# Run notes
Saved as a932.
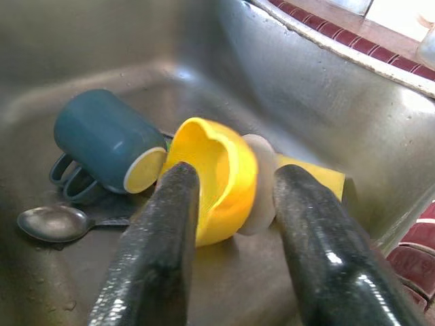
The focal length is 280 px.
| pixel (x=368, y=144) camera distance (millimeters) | 254 |
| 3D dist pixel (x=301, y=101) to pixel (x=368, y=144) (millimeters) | 84 |
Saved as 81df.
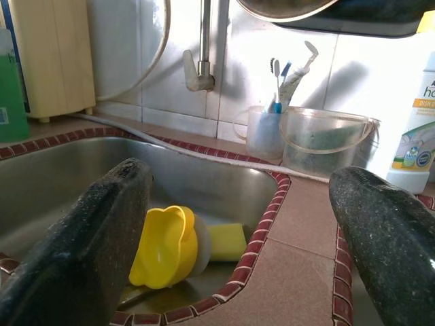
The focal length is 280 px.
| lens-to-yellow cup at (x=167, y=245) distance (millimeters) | 410 |
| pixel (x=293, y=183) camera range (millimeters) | 385 |
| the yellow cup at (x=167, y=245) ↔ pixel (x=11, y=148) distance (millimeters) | 291 |
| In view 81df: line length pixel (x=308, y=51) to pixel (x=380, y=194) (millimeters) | 350 |
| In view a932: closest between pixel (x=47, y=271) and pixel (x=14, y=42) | pixel (x=47, y=271) |
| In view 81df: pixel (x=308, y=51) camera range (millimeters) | 377 |
